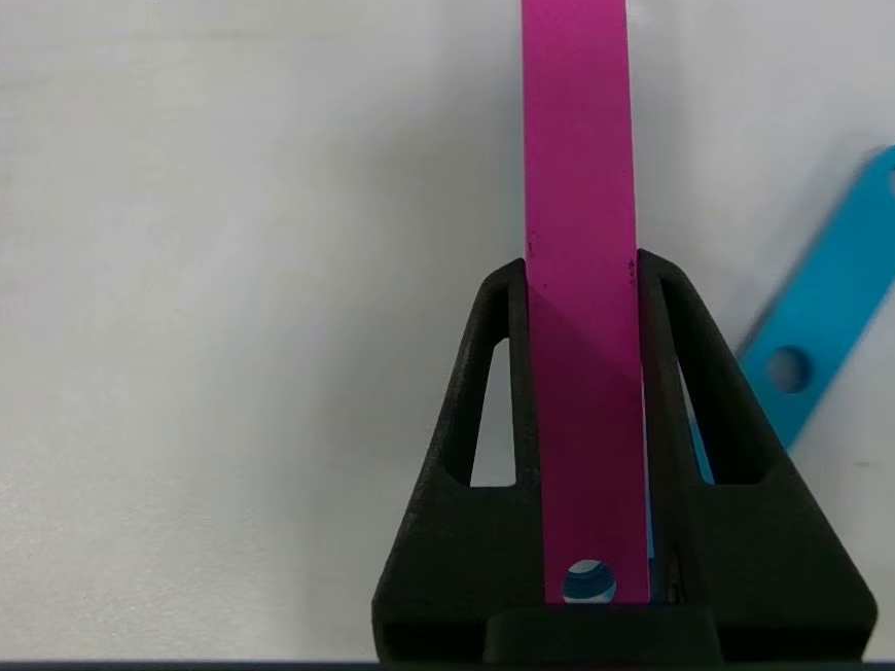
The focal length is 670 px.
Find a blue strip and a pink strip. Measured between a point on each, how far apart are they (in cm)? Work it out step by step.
Blue strip: at (842, 280), depth ≈ 13.9 cm
Pink strip: at (578, 136), depth ≈ 12.9 cm
Gap across the image ≈ 6.2 cm
Depth gap = 13.9 − 12.9 = 1.0 cm
Distance = √(gap across the image² + depth gap²) = √(6.2² + 1.0²) = 6.3 cm
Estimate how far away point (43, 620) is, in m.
0.122
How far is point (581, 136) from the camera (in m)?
0.129
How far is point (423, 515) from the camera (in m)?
0.083
